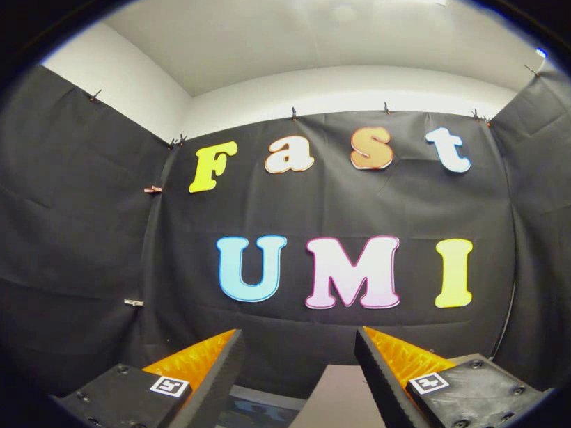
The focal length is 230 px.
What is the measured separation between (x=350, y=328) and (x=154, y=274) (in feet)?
3.249

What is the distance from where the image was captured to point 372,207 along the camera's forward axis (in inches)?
32.85

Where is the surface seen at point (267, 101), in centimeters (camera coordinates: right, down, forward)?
(-18.6, -123.8, 192.8)

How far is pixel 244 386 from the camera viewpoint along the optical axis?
2.229ft

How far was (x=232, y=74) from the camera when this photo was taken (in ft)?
6.876

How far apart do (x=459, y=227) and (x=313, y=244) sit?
0.586m

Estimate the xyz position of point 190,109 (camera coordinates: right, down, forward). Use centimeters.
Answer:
(-114.5, -145.3, 229.6)

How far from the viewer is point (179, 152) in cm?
134.5

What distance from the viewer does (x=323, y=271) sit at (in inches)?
31.29

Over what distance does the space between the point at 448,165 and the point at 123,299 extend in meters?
1.684

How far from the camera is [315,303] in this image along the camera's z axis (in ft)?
2.482

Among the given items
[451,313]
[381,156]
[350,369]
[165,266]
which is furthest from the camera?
[165,266]

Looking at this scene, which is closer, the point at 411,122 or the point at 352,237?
the point at 352,237

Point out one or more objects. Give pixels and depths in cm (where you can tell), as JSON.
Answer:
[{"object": "booth wall", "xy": [330, 205], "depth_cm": 88.9}, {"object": "washing machine", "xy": [340, 421]}]

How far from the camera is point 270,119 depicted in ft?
4.004

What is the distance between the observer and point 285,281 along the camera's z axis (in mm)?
820

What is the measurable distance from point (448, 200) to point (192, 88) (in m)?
2.892

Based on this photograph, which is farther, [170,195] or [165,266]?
[170,195]
